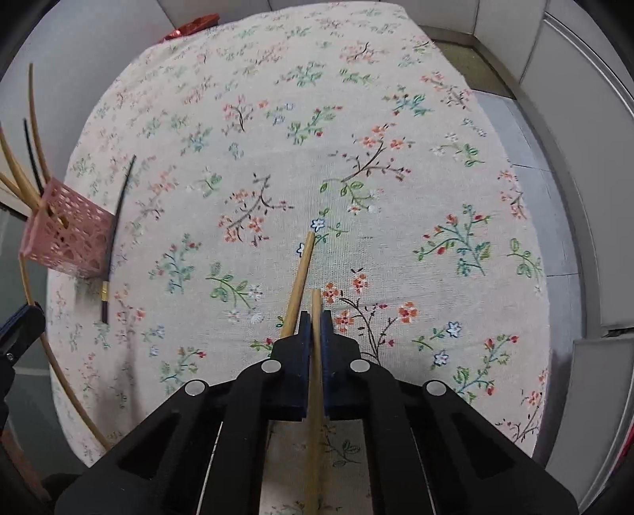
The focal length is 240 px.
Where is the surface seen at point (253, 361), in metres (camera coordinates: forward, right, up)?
(0.134, -0.038, -0.062)

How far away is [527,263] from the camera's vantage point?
0.12 metres

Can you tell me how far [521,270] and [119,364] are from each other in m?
0.32

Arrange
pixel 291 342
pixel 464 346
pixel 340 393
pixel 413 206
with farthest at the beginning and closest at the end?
1. pixel 413 206
2. pixel 464 346
3. pixel 291 342
4. pixel 340 393

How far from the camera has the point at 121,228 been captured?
0.19 metres

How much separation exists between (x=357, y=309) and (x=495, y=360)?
9.2cm

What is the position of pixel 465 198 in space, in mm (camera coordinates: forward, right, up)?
(135, 97, 40)

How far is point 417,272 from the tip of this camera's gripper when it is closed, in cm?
6.3

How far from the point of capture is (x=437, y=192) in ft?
0.46

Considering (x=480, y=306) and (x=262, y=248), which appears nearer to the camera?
(x=480, y=306)

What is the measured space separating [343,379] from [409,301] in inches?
2.83

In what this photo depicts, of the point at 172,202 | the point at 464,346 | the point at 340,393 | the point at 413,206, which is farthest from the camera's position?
the point at 172,202

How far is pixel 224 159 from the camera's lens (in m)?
0.18

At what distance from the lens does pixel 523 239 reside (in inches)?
4.68

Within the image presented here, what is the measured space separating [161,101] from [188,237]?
0.25 m

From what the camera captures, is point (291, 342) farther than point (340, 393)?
Yes

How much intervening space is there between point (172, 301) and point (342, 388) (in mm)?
145

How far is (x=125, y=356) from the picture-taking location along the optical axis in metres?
0.15

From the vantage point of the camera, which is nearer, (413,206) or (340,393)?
(340,393)

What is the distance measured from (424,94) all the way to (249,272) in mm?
206

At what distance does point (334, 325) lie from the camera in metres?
0.13

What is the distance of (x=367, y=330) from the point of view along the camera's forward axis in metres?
0.13

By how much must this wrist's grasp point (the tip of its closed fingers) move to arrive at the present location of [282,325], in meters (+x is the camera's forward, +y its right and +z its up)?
(0.008, -0.021, -0.002)

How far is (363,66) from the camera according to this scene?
0.19 metres

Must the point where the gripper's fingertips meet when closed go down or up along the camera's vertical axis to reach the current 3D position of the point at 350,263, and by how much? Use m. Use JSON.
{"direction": "up", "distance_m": 0.034}

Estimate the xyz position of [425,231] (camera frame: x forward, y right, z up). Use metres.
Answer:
(0.136, 0.065, 0.016)

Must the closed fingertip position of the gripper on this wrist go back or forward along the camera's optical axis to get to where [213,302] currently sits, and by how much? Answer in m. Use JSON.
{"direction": "forward", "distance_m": 0.021}
